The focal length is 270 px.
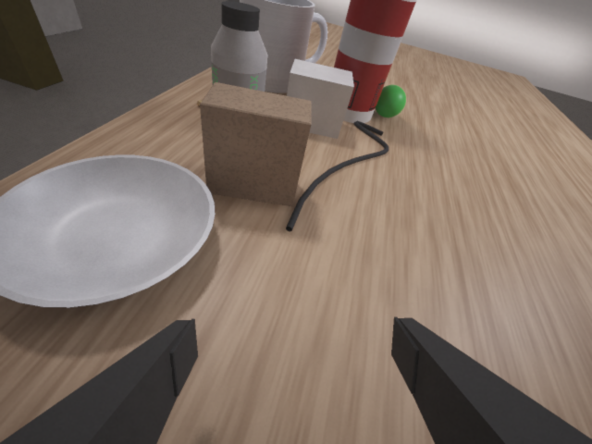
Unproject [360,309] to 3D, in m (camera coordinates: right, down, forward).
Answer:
(0.039, 0.053, 0.166)

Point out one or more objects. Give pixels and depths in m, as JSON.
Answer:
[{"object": "box", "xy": [253, 142], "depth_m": 0.178}, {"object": "bottle", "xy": [239, 48], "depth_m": 0.221}, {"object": "block", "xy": [323, 94], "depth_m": 0.276}, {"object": "ball", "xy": [390, 101], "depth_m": 0.343}, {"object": "mug", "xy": [287, 37], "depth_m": 0.322}, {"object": "bowl", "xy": [100, 229], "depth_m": 0.168}]

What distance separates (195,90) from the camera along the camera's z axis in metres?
0.330

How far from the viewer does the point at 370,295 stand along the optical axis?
6.87 inches

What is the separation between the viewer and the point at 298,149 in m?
0.180

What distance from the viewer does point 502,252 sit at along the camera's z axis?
0.739 ft

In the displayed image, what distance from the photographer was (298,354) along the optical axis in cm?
14.2

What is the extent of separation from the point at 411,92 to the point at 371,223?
1.158 feet

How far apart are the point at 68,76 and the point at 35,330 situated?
2235 mm

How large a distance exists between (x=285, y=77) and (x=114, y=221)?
0.280 metres

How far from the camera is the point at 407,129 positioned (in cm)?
35.8

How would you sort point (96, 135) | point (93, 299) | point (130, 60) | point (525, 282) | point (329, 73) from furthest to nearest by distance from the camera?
point (130, 60)
point (329, 73)
point (96, 135)
point (525, 282)
point (93, 299)

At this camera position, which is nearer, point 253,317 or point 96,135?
point 253,317

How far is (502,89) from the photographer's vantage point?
586 millimetres

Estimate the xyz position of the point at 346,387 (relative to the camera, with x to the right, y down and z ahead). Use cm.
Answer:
(2.5, 8.2, 13.6)

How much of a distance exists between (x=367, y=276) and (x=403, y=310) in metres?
0.030

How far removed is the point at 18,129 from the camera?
1.273 metres

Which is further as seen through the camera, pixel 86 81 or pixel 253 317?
pixel 86 81
